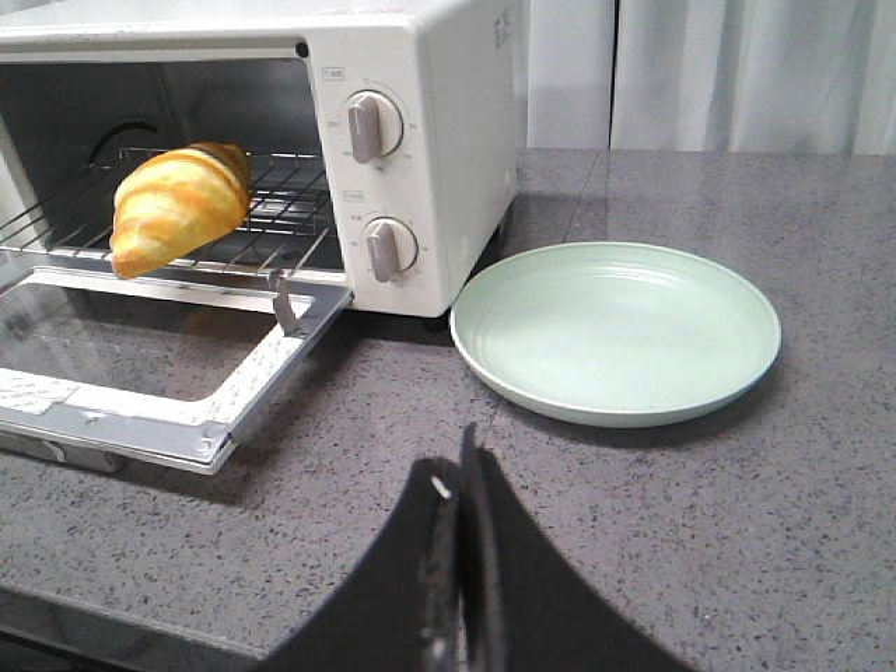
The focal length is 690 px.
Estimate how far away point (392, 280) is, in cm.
43.5
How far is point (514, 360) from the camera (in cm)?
43.5
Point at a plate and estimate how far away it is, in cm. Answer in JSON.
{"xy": [605, 335], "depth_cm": 45.1}
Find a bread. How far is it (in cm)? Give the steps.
Pixel: (185, 199)
Edge pixels: (153, 157), (196, 246)
Apparent span = √((196 - 153)² + (246 - 157)²) = 99 px
Actual span ≈ 6.4 cm
Distance from the camera = focal length × actual span / apparent span = 690 × 6.4 / 99 = 44.6 cm
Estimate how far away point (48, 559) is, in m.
0.34
